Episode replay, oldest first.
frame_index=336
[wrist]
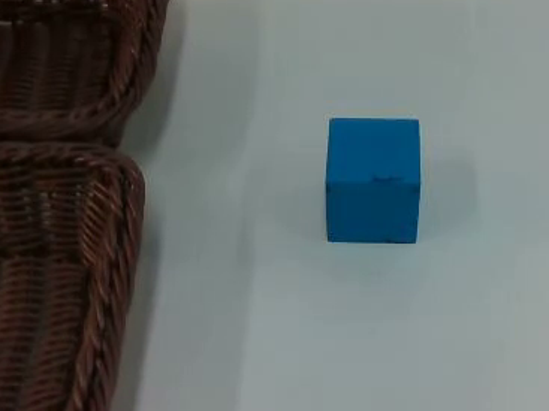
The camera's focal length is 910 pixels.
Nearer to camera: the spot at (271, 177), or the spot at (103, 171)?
the spot at (103, 171)

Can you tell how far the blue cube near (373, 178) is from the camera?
18.2 in

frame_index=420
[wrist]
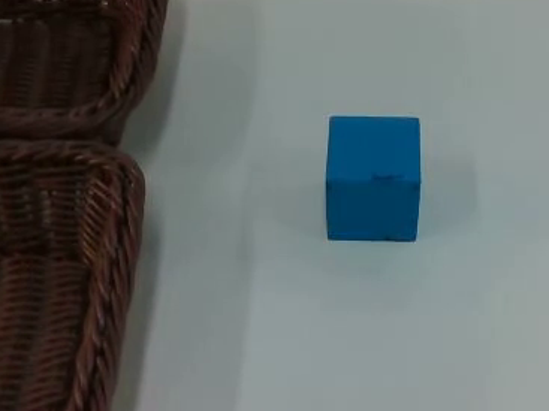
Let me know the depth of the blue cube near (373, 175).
18.2 in

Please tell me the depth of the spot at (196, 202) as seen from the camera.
20.6 in

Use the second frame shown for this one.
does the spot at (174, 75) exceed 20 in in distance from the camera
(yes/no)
yes

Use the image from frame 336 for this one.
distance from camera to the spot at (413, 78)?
23.1 in

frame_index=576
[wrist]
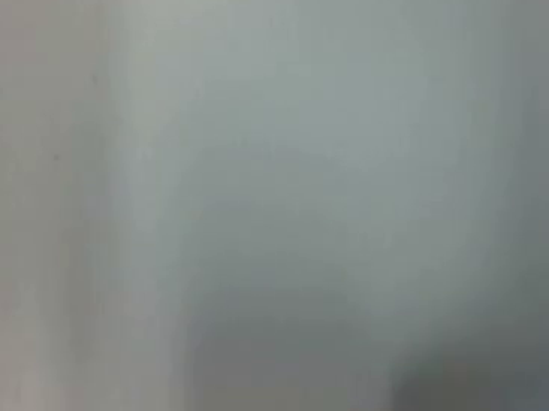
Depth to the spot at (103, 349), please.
5.2 in

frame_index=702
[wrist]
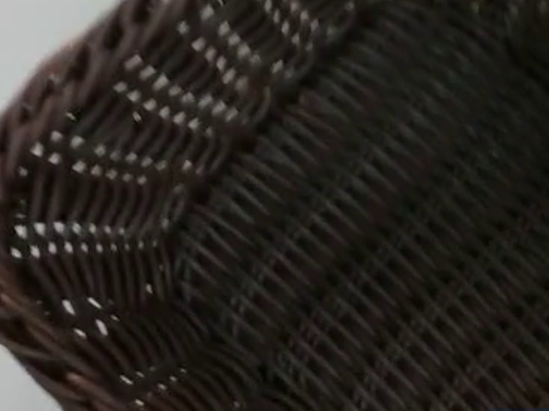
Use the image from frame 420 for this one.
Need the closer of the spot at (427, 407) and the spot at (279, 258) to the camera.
the spot at (427, 407)

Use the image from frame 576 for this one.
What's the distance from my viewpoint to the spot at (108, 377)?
5.1 in

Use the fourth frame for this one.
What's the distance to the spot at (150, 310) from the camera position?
10.6 in

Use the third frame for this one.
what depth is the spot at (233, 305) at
5.1 in

